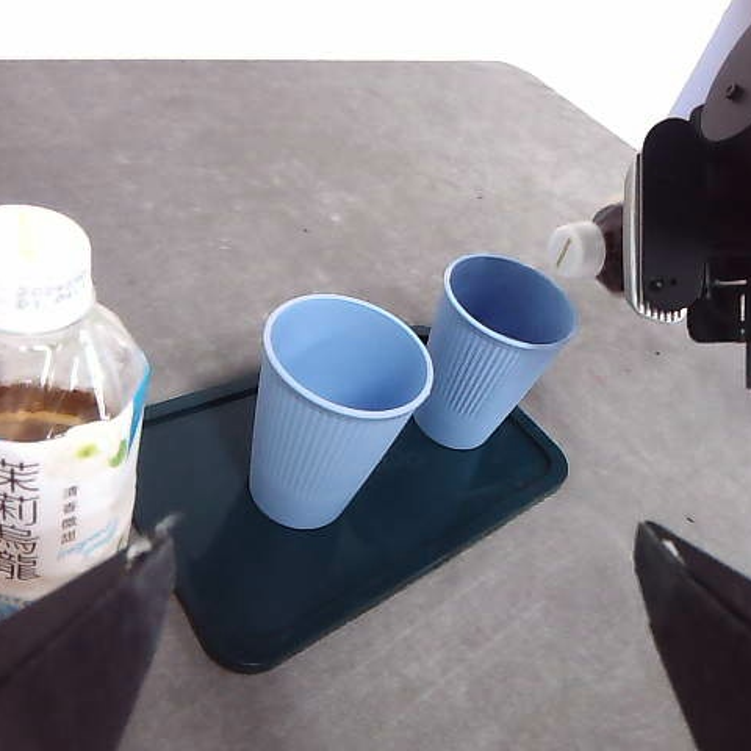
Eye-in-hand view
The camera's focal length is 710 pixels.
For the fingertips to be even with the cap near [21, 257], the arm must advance 7 centimetres.
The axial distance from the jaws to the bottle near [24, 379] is 7 centimetres.
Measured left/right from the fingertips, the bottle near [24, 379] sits 10 centimetres to the left.
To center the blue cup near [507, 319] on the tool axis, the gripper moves 7 centimetres to the right and 6 centimetres down.
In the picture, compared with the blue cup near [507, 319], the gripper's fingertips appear lower.
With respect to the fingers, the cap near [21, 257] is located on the left.
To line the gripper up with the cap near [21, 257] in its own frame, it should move 9 centimetres to the left and 4 centimetres up.
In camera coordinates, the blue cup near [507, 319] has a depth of 46 centimetres.
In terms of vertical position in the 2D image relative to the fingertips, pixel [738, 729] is further down.
